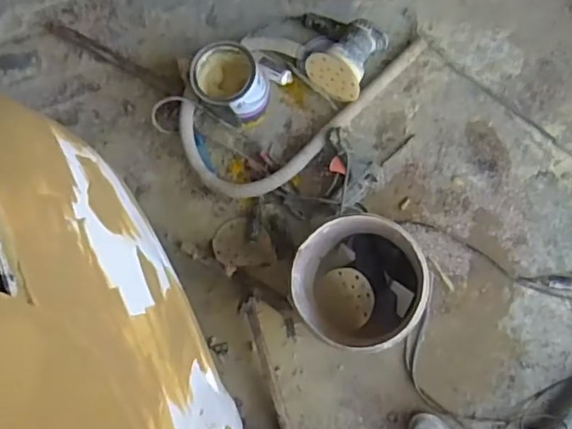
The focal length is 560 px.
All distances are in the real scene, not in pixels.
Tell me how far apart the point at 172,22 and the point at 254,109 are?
1.177ft

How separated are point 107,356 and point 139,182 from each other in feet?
2.85

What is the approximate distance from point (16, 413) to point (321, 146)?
0.96 metres

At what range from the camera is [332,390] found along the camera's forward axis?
1.25m

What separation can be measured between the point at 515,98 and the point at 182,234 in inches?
34.32

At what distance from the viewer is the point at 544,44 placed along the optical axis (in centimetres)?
133.0

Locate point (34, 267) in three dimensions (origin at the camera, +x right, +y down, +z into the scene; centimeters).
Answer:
(-24.1, 5.4, 57.8)

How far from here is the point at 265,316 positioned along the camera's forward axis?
130.0 centimetres

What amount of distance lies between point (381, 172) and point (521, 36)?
0.50 metres

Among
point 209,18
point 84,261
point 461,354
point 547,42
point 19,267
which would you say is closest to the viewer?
point 19,267

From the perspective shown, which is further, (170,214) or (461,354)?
(170,214)

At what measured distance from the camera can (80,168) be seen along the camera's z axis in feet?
2.48

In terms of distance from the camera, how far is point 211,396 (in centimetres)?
89.1

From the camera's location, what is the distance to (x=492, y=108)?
4.304 ft

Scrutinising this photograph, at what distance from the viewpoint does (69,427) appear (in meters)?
0.54

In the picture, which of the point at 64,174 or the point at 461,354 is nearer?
the point at 64,174

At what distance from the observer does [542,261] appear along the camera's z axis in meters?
1.21

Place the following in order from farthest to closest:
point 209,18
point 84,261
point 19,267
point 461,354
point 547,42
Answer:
point 209,18
point 547,42
point 461,354
point 84,261
point 19,267

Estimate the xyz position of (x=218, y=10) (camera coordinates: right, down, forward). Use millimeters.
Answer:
(-162, -517, 1496)

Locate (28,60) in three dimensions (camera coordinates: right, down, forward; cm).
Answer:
(-65.1, -39.1, 156.8)

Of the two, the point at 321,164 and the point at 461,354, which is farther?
the point at 321,164

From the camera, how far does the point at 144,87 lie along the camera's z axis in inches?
59.36

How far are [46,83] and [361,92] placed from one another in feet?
2.67
